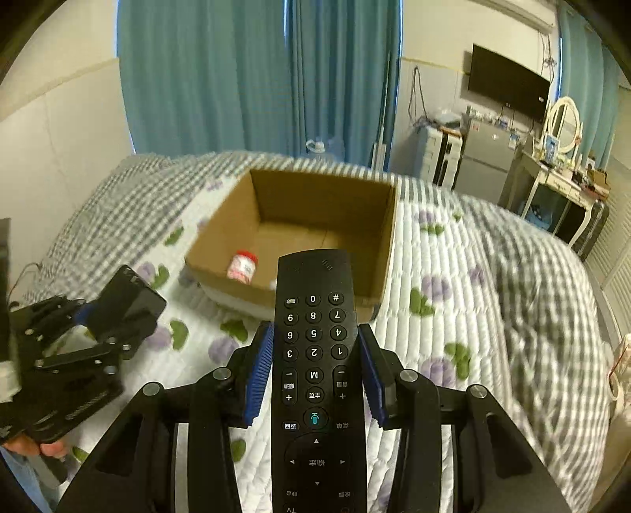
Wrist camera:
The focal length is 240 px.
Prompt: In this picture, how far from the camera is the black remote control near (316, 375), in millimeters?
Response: 97 mm or so.

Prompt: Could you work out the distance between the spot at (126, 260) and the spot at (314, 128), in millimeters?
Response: I get 2148 mm.

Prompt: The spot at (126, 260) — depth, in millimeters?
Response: Maybe 307 mm.

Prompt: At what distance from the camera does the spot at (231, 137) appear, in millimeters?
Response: Its depth is about 1308 mm.

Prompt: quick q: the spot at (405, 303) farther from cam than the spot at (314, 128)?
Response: No.

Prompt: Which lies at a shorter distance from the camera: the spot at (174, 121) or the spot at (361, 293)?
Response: Should be the spot at (361, 293).

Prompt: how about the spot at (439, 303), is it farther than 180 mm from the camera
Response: Yes.

